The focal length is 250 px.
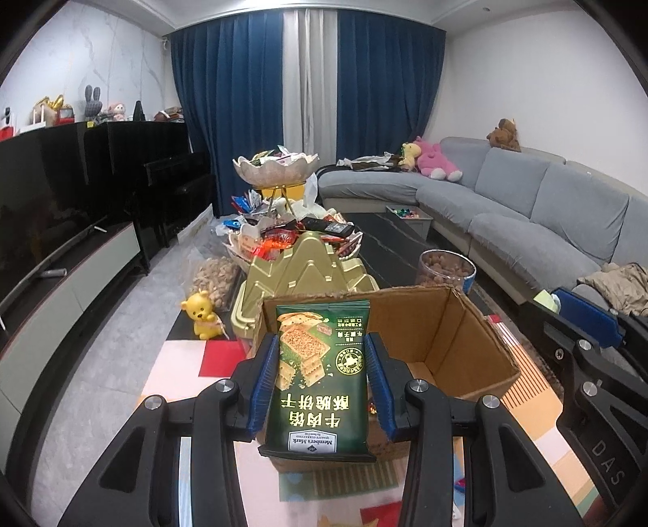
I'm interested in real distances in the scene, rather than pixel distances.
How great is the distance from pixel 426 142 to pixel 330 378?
9.937 feet

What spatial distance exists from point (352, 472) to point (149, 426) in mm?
262

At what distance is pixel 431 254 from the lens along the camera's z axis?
0.39 m

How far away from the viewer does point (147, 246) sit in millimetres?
1532

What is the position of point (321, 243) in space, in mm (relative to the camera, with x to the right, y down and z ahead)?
(0, -39, 301)

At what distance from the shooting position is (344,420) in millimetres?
96

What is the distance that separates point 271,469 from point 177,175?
1985mm

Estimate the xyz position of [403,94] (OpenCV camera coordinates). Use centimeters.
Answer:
(87.7, -193.6, 204.0)

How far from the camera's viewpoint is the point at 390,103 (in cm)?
212.0

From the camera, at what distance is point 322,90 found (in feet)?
6.60

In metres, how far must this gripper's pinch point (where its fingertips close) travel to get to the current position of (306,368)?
0.02

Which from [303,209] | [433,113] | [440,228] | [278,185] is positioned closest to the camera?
[278,185]

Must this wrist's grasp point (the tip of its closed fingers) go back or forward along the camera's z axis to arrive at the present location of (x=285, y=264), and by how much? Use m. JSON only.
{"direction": "forward", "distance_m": 0.176}

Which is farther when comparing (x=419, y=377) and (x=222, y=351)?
(x=222, y=351)

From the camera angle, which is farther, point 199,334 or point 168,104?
point 168,104

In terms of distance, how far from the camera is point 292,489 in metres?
0.20

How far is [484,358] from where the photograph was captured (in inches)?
8.44

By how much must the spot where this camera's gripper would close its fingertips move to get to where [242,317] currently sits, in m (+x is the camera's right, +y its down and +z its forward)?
(-0.099, 0.018, 0.170)

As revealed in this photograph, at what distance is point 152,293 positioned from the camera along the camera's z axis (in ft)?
4.07

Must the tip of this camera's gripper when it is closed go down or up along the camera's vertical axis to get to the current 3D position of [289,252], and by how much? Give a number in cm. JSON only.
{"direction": "up", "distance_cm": 6.4}

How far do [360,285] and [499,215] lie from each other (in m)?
1.30

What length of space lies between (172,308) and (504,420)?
4.467 ft

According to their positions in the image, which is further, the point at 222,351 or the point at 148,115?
the point at 148,115

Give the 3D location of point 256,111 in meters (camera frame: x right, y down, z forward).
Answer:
(-0.637, -1.611, 2.002)

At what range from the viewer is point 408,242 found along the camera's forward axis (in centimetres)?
77.2

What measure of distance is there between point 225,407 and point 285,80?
269.8cm

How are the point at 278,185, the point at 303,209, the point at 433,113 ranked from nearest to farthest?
the point at 278,185, the point at 303,209, the point at 433,113
